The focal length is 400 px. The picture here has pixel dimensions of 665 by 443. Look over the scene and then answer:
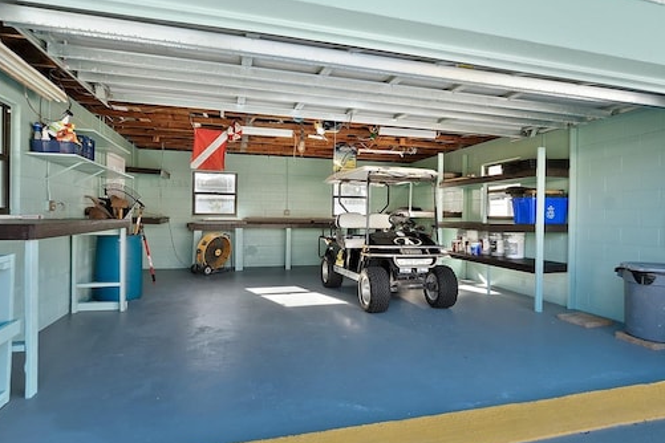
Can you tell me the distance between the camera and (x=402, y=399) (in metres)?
2.72

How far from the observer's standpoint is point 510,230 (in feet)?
19.4

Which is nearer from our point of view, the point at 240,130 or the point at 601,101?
the point at 601,101

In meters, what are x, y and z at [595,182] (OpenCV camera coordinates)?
(3.53, -0.52, 5.20)

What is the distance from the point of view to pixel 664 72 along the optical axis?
2.69 meters

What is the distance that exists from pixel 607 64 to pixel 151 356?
421 centimetres

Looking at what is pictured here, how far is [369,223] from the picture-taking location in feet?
18.9

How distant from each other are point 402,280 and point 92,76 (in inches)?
171

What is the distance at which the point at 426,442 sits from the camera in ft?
7.14

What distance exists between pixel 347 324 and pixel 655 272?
10.6 feet

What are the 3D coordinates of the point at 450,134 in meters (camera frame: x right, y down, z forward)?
(2.19, -1.61, 7.29)

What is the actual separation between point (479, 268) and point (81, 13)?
23.7 ft

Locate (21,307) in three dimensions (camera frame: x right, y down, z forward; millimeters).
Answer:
(-2979, 825, 3919)

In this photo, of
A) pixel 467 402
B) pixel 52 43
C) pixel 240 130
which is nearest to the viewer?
pixel 467 402

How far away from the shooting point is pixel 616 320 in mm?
4822

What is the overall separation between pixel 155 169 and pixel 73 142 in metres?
5.14

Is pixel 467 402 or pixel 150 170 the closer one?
pixel 467 402

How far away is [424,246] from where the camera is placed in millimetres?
5512

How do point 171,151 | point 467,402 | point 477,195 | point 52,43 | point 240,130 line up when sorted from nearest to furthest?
point 467,402
point 52,43
point 240,130
point 477,195
point 171,151

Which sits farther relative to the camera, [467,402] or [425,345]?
[425,345]

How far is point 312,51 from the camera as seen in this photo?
117 inches

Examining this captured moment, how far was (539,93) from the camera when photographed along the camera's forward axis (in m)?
3.97

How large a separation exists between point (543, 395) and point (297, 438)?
1.80 meters
